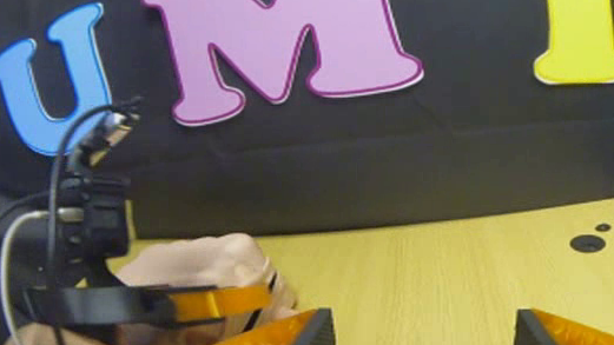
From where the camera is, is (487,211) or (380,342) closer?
(380,342)

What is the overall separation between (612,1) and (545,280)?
464mm

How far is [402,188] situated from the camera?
21.93 inches

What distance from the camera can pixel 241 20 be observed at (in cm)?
47.6

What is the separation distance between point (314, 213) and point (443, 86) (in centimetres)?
30.8

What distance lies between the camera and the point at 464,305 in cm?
40.2

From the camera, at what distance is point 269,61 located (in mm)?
494

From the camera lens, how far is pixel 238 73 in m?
0.510

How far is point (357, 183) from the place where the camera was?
1.857 feet

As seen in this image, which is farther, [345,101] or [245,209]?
[245,209]

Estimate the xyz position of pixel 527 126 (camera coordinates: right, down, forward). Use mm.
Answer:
(308, -78, 460)

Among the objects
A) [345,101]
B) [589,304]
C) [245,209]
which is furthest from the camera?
[245,209]

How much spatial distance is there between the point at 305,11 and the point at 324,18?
0.093 feet

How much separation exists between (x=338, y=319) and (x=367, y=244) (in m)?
0.176

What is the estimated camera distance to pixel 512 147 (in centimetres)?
48.3

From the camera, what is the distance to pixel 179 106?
551 millimetres

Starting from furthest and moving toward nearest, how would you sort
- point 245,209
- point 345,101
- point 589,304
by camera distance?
1. point 245,209
2. point 345,101
3. point 589,304

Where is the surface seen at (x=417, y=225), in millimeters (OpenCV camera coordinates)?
(182, 101, 594)

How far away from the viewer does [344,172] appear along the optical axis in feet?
1.836

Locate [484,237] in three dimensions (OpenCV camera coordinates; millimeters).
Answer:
(267, 114, 514)

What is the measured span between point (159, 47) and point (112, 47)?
0.335 feet

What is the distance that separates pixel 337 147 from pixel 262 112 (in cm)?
12.4
